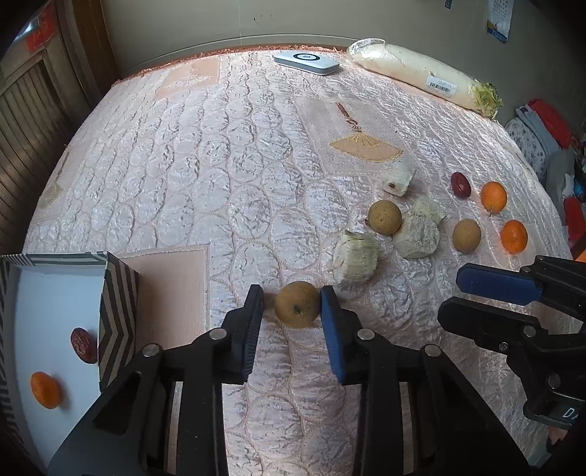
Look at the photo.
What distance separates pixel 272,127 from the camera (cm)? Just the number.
20
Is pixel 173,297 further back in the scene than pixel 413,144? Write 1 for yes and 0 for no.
0
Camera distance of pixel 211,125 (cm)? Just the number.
20
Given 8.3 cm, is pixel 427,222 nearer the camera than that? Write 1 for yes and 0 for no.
0
